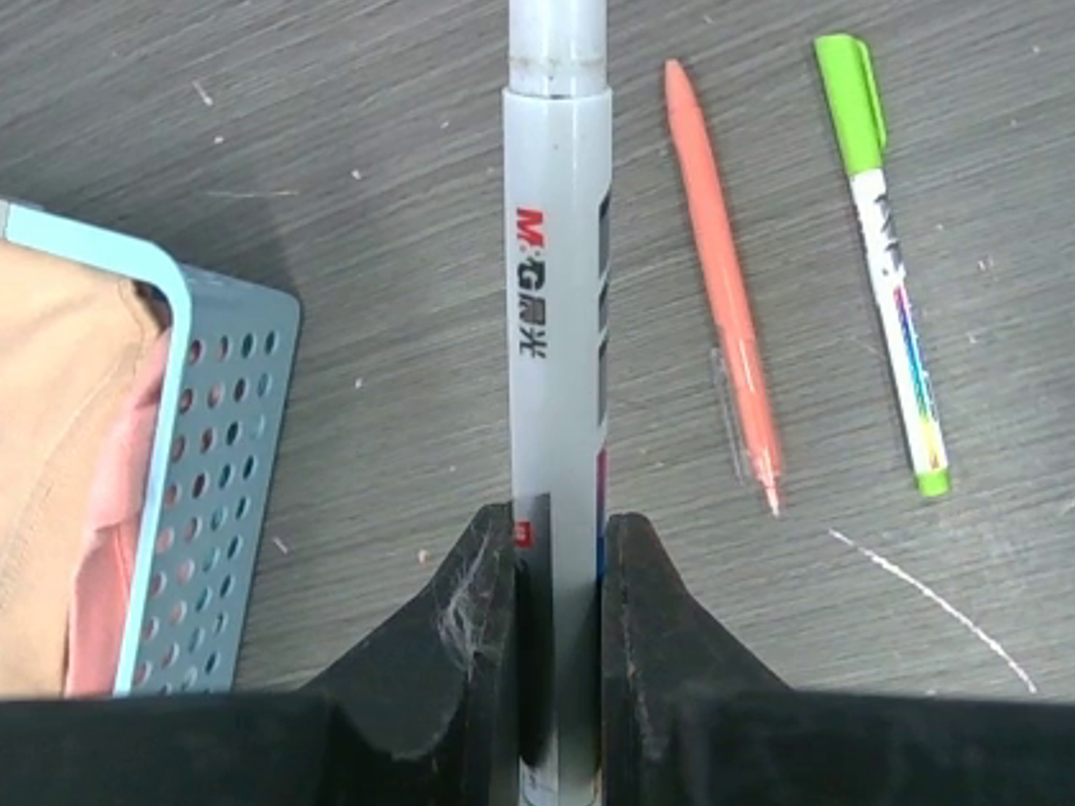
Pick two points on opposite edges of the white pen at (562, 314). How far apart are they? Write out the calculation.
Actual span ≈ 1.0 cm
Edges: (508, 314), (605, 314)
Apparent span = 605 − 508 = 97 px
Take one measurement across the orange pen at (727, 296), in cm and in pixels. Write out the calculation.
Actual span ≈ 14.4 cm
Edges: (674, 63), (777, 512)
Apparent span = √((777 − 674)² + (512 − 63)²) = 461 px
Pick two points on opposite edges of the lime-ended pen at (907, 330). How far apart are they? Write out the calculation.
Actual span ≈ 14.1 cm
Edges: (837, 33), (945, 492)
Apparent span = √((945 − 837)² + (492 − 33)²) = 472 px
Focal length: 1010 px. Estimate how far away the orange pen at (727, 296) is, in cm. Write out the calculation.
Depth = focal length × actual span / apparent span = 1010 × 14.4 / 461 = 31.5 cm
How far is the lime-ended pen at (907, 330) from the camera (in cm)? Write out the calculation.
Depth = focal length × actual span / apparent span = 1010 × 14.1 / 472 = 30.2 cm
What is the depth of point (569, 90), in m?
0.09
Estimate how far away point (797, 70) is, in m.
0.31
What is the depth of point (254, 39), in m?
0.35
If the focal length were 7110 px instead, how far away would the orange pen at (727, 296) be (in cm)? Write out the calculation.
Depth = focal length × actual span / apparent span = 7110 × 14.4 / 461 = 222.1 cm
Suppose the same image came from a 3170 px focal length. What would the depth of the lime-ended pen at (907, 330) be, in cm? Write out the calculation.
Depth = focal length × actual span / apparent span = 3170 × 14.1 / 472 = 94.7 cm
